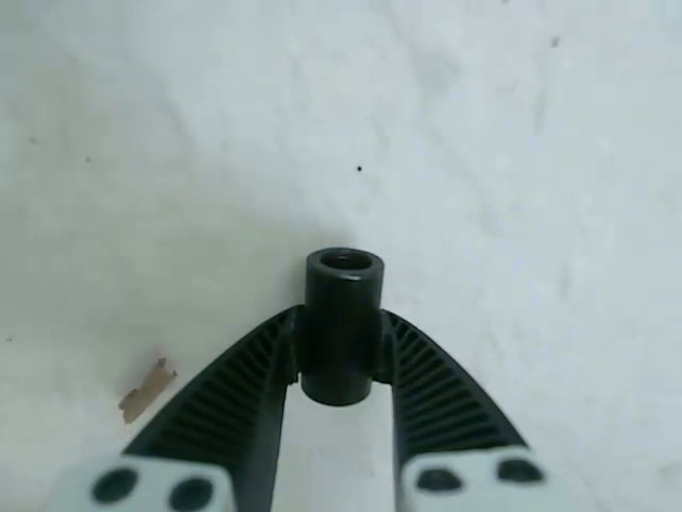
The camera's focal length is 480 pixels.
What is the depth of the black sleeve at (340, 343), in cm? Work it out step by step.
True size ≈ 4.0 cm
Edge pixels: (339, 247), (342, 405)
Apparent size = √((342 − 339)² + (405 − 247)²) = 158 px
Depth = focal length × true size / apparent size = 480 × 4.0 / 158 = 12.2 cm
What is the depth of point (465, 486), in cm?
7.1
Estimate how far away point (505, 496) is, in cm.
7.0
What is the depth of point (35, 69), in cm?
10.9
